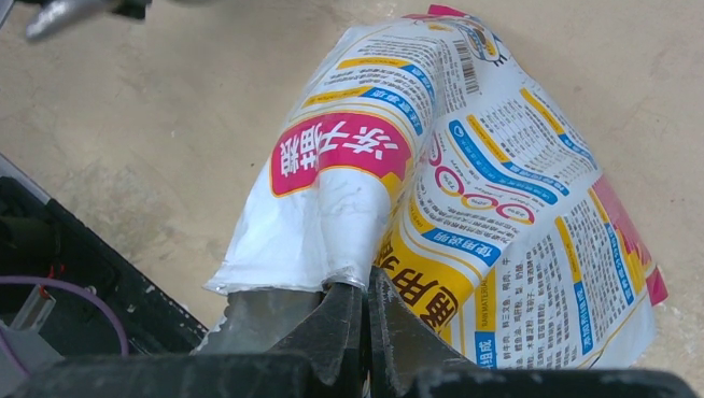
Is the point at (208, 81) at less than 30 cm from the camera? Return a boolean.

false

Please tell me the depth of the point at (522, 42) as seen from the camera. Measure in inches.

approximately 16.7 in

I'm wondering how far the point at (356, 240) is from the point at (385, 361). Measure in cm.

approximately 6.1 cm

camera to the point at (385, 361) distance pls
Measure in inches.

approximately 2.9 in

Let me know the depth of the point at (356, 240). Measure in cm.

approximately 13.3 cm

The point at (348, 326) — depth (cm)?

approximately 9.3 cm

